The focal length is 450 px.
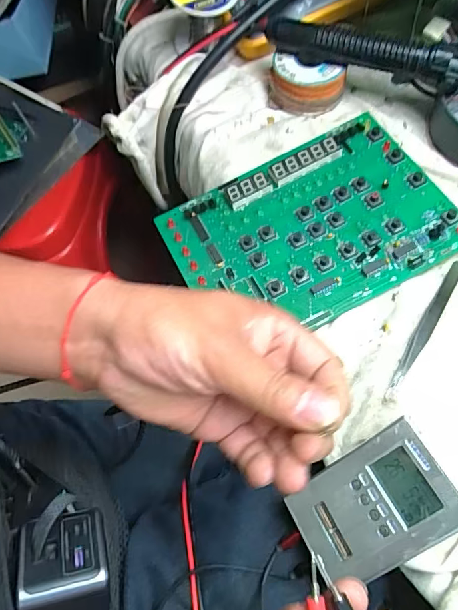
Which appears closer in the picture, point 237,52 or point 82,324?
point 82,324

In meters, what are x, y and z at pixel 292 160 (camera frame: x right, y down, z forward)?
(0.056, -0.125, 0.391)

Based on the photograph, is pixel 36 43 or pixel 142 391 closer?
pixel 142 391

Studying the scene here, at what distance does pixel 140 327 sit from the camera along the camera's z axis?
0.217m

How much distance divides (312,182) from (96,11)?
50.0cm

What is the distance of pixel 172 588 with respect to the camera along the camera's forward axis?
1.046 feet

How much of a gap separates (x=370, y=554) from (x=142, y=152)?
1.360 feet

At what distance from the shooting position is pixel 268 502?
33.9 centimetres

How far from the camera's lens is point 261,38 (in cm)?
43.4

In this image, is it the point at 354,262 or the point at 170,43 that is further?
the point at 170,43

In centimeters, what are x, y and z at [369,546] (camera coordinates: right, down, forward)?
(8.6, 14.7, 26.7)

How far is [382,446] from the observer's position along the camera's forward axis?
0.279 m

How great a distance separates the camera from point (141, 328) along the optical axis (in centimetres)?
21.6

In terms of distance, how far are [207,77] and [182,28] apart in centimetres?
6.8

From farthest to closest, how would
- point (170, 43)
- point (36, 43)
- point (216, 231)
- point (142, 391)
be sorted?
point (36, 43), point (170, 43), point (216, 231), point (142, 391)

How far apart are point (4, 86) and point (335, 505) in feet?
2.326

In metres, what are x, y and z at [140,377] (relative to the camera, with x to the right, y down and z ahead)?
(-0.043, 0.036, 0.221)

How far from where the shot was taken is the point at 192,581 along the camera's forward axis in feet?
1.042

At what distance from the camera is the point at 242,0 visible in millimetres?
425

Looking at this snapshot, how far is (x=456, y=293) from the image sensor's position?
0.339 m

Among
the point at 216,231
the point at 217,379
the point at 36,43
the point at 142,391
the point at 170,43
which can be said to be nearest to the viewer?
the point at 217,379

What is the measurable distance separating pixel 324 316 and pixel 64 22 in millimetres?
744

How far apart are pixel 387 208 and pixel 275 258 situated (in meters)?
0.099
